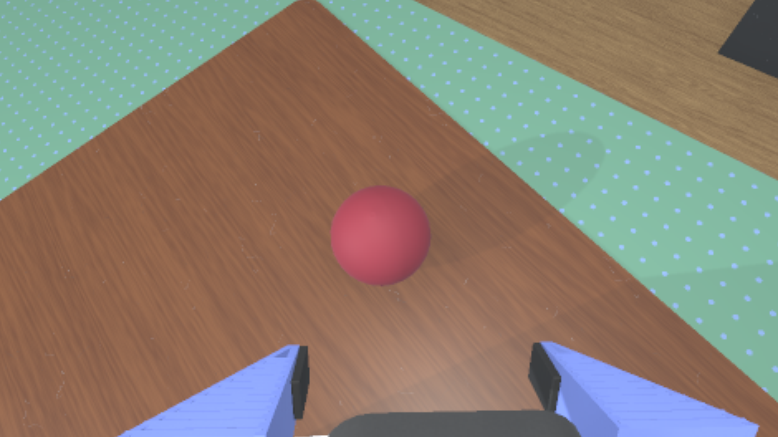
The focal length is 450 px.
Operator: Which way is the surface at (x=264, y=199) from the gripper, left or right?
a) left
b) right
Robot: a
Operator: How far to the left or right of where the gripper is pointing is the ball at (x=379, y=235)?
Robot: Left by 1 centimetre.
Operator: Is the surface at (x=2, y=280) less than 20 centimetres from the gripper's fingertips?
a) Yes
b) No
Robot: b
